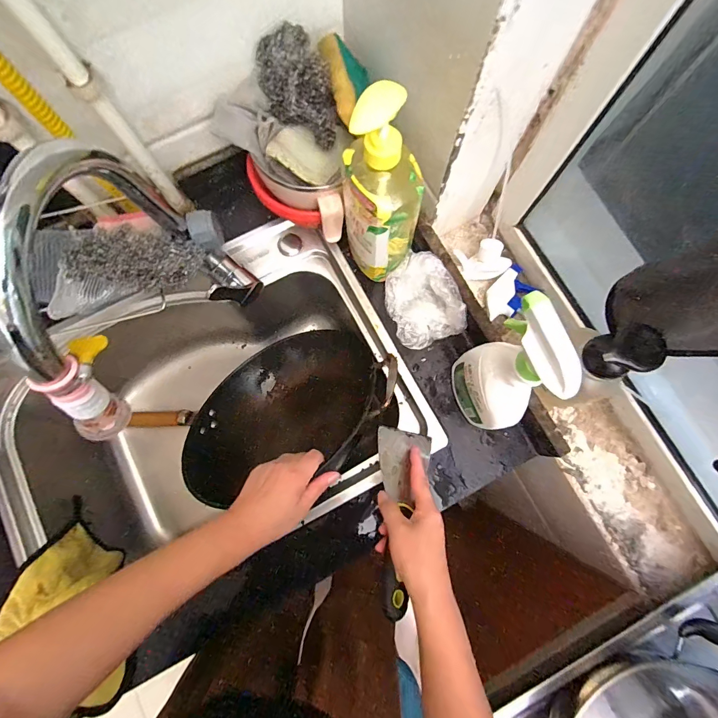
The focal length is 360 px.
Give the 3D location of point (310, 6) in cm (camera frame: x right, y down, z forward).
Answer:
(-5.6, -41.3, 42.6)

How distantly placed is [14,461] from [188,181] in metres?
0.479

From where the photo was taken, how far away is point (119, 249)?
374mm

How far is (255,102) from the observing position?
0.464 metres

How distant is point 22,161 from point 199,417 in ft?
1.578

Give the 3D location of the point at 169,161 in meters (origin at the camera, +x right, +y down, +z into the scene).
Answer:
(-0.269, -0.280, 0.516)

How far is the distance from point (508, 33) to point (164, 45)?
14.09 inches

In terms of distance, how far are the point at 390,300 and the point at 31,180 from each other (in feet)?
1.298

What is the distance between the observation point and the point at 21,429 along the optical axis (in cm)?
53.5

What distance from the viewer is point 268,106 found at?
473 mm

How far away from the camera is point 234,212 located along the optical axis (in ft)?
1.922

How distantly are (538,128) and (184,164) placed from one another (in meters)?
0.472

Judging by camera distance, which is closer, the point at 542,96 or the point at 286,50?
the point at 542,96

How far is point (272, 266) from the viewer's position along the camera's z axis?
0.567m

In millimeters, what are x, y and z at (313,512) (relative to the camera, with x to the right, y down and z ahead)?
(-60, 204, 483)

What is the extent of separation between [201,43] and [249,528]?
1.751ft

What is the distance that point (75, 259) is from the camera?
36.4 cm

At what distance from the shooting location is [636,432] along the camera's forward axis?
0.502 m

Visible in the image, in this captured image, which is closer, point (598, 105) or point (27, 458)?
point (598, 105)

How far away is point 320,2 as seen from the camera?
1.400 ft

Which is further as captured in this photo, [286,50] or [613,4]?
[286,50]

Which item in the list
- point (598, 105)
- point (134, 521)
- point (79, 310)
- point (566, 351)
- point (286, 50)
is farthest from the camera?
point (134, 521)

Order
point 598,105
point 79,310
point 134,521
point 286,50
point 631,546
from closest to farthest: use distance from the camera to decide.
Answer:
1. point 598,105
2. point 79,310
3. point 286,50
4. point 631,546
5. point 134,521
